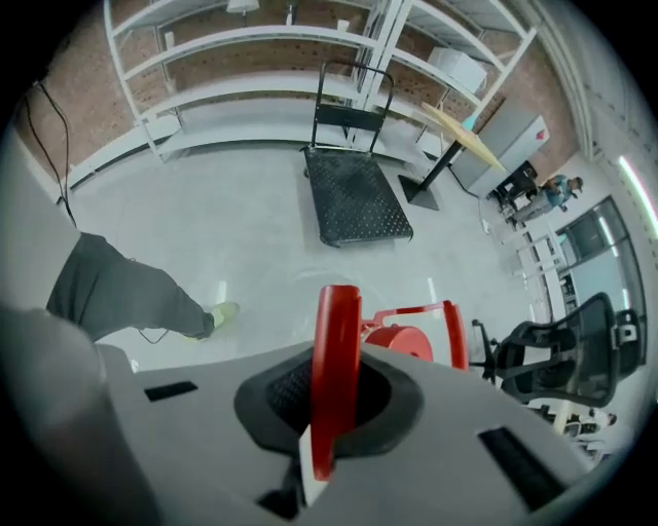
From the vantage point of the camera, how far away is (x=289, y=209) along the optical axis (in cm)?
105.4

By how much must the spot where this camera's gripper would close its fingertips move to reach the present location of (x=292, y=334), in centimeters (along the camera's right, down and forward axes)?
(-19.9, 32.6, 66.6)

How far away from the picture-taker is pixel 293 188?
1.131 m

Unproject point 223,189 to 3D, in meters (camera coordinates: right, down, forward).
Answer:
(-0.850, -0.584, 1.018)

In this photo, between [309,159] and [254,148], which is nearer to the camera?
[309,159]

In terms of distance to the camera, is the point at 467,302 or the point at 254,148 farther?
the point at 254,148

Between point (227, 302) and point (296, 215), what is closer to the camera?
point (227, 302)

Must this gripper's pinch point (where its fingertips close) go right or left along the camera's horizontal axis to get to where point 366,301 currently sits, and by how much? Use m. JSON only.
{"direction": "right", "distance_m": 0.221}

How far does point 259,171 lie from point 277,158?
23.2 centimetres

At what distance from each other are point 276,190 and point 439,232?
58.30 inches

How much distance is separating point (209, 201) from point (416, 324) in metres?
1.731

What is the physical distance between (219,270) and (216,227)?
321 millimetres

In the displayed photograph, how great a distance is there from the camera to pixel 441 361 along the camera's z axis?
848 mm

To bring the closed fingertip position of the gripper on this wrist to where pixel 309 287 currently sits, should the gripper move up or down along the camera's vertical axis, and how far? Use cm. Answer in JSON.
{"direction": "down", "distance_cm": 8.5}

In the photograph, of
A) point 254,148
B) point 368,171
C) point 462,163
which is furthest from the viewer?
point 462,163

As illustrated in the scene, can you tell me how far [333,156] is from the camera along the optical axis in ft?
3.580

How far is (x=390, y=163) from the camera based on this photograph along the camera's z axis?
154.8cm

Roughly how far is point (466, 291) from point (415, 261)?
605 mm

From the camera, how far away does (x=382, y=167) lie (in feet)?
4.852

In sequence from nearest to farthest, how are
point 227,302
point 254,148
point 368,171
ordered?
point 227,302
point 368,171
point 254,148

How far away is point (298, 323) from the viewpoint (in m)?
0.800

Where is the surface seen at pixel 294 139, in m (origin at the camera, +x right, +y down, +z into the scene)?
(-0.331, -1.122, 1.166)

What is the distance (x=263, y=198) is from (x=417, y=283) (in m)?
1.282

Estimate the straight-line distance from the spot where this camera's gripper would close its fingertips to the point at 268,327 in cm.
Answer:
78.5

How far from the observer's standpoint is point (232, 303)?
74.8 cm

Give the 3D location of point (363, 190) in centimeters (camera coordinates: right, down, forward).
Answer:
(22.1, -50.0, 99.8)

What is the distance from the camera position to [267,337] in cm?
74.0
